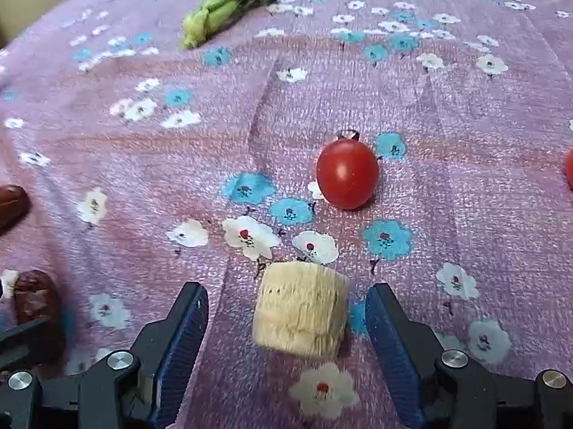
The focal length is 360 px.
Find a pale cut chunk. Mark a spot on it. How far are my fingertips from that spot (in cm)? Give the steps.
Where the fingertips would meet: pixel (288, 297), depth: about 12.9 cm
Pale cut chunk: pixel (300, 309), depth: about 11.2 cm
Ahead = object depth - fingertip depth = 11.2 - 12.9 = -1.7 cm
Right of the fingertips: about 0.4 cm
Down from the fingertips: about -0.1 cm
Distance = sqrt(ahead^2 + right^2 + down^2) = sqrt((-1.7)^2 + 0.4^2 + (-0.1)^2) = 1.7 cm
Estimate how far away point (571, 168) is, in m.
0.156
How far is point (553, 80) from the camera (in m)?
0.223
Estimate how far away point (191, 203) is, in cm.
18.0
